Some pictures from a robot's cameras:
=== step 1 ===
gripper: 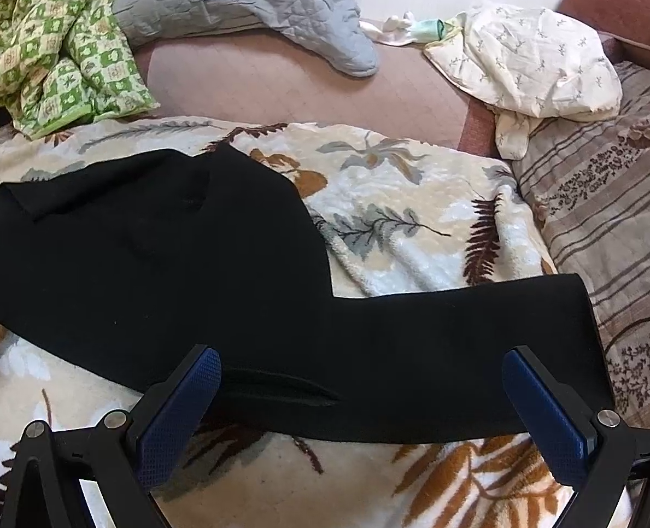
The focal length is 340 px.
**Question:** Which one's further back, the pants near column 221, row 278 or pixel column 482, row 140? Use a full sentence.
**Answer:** Of the pair the pants near column 221, row 278 and pixel column 482, row 140, the one farther out is pixel column 482, row 140.

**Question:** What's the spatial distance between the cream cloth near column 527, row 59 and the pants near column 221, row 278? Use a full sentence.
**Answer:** Between the cream cloth near column 527, row 59 and the pants near column 221, row 278, the distance is 55.8 cm.

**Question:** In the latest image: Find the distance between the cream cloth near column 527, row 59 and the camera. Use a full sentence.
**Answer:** Relative to the camera, the cream cloth near column 527, row 59 sits at a depth of 40.6 cm.

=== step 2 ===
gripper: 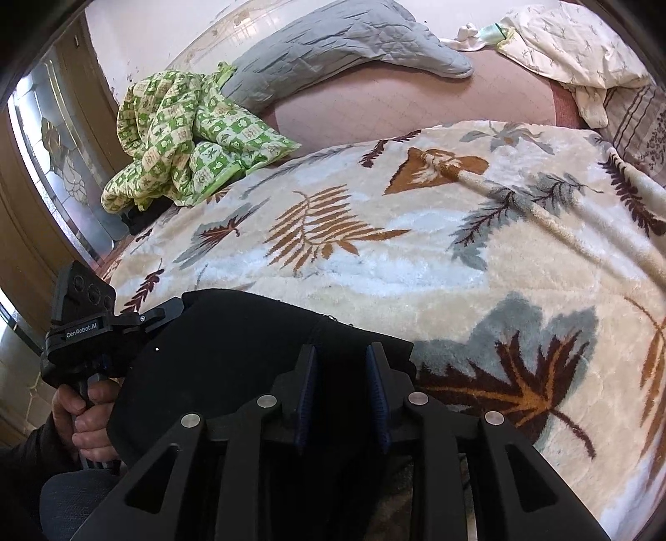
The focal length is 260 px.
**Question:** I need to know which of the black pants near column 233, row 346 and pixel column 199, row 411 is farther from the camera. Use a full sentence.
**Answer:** Between the black pants near column 233, row 346 and pixel column 199, row 411, the one lying at greater depth is the black pants near column 233, row 346.

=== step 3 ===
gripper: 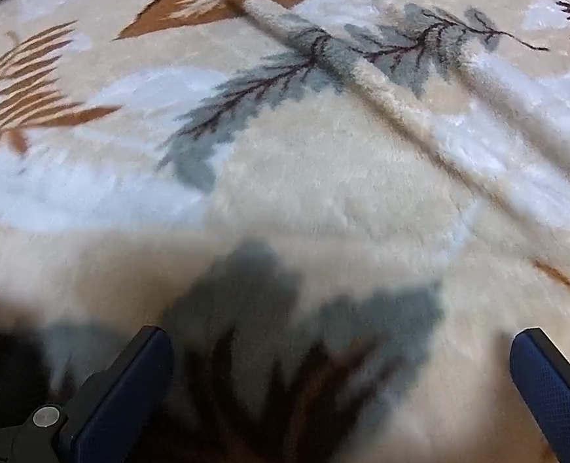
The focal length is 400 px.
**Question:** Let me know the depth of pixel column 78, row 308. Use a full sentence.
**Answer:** From the look of it, pixel column 78, row 308 is 12.4 cm from the camera.

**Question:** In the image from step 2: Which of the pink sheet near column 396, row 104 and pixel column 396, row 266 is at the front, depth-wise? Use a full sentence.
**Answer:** Comparing the pink sheet near column 396, row 104 and pixel column 396, row 266, the smaller distance from the camera belongs to pixel column 396, row 266.

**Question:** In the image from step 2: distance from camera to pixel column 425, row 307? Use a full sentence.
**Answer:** In camera coordinates, pixel column 425, row 307 has a depth of 15.6 cm.

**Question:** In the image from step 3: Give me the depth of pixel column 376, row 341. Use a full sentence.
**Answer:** Pixel column 376, row 341 appears at a camera distance of 11.1 cm.

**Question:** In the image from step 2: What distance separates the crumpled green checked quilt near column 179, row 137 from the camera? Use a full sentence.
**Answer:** From the lens, the crumpled green checked quilt near column 179, row 137 is about 41.9 cm away.

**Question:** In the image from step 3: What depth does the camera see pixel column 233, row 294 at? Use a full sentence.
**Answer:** The camera is separated from pixel column 233, row 294 by 12.4 cm.

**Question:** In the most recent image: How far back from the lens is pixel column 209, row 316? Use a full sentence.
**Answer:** Relative to the camera, pixel column 209, row 316 sits at a depth of 12.1 cm.

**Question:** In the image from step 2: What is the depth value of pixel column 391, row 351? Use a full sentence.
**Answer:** The camera is separated from pixel column 391, row 351 by 12.7 cm.

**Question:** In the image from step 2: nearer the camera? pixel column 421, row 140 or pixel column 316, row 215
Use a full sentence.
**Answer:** In the comparison between pixel column 421, row 140 and pixel column 316, row 215, the closer to the camera is pixel column 316, row 215.

